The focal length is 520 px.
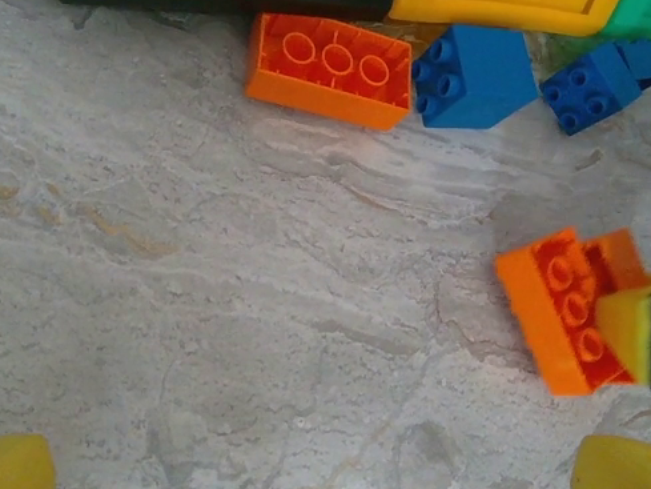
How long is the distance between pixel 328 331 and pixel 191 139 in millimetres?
89

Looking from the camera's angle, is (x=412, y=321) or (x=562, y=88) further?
(x=562, y=88)

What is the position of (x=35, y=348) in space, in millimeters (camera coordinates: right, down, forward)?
(-92, 33, 160)

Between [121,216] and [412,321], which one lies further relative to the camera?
[412,321]

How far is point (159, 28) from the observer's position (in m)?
0.202

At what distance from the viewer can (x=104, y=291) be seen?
0.564ft

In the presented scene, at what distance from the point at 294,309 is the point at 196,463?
64 mm

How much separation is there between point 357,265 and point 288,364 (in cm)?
4.9

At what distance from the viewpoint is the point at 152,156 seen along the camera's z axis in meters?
0.189

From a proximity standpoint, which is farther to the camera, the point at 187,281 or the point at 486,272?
the point at 486,272

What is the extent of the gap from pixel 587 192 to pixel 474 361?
117mm

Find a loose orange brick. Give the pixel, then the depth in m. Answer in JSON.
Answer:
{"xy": [329, 69], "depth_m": 0.202}

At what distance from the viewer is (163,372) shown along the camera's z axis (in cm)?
17.3

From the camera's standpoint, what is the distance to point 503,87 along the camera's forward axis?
0.733ft

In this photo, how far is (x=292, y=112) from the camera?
21.6 cm

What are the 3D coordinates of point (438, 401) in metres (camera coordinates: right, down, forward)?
(0.046, 0.064, 0.213)

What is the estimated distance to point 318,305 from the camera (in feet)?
0.662

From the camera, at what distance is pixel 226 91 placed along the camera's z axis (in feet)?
0.680
